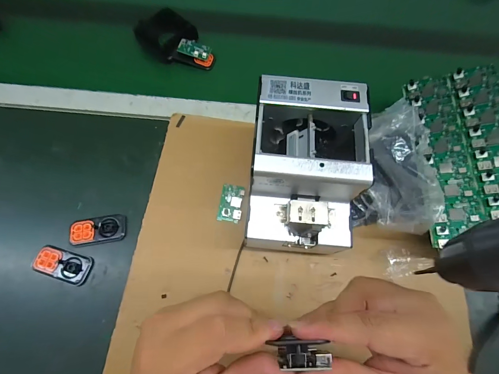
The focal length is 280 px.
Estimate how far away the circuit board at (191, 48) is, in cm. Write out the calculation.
Edge pixels: (179, 44), (209, 54)
Real span ≈ 5.9 cm
Span in pixels = √((209 - 179)² + (54 - 44)²) = 32 px
Depth = focal length · real span / span in pixels = 280 · 5.9 / 32 = 51.6 cm
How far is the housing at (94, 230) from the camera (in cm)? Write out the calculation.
Edge pixels: (68, 234), (127, 226)
Real span ≈ 8.3 cm
Span in pixels = √((127 - 68)² + (234 - 226)²) = 60 px
Depth = focal length · real span / span in pixels = 280 · 8.3 / 60 = 38.7 cm
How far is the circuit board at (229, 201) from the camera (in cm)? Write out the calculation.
Edge pixels: (234, 185), (228, 221)
Real span ≈ 5.4 cm
Span in pixels = √((234 - 228)² + (221 - 185)²) = 36 px
Depth = focal length · real span / span in pixels = 280 · 5.4 / 36 = 42.0 cm
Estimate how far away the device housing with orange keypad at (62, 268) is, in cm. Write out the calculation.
Edge pixels: (36, 255), (90, 273)
Real span ≈ 7.6 cm
Span in pixels = √((90 - 36)² + (273 - 255)²) = 57 px
Depth = focal length · real span / span in pixels = 280 · 7.6 / 57 = 37.3 cm
